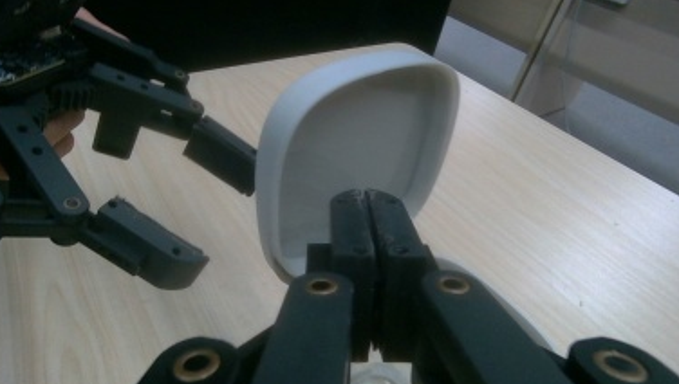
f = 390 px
<question>Work out which of pixel <136, 6> and pixel <667, 152> is closer to the camera.</question>
<answer>pixel <136, 6></answer>
<question>I'd like the distance from the camera to pixel <483, 45>. Measure in cm. Roughly is fine. Number only.</question>
<answer>222</answer>
<question>Between pixel <76, 136> and pixel <483, 312>, which is nearer the lens?</question>
<answer>pixel <483, 312></answer>
<question>Need the farther of pixel <578, 244> and pixel <409, 348> from the camera.</question>
<answer>pixel <578, 244></answer>
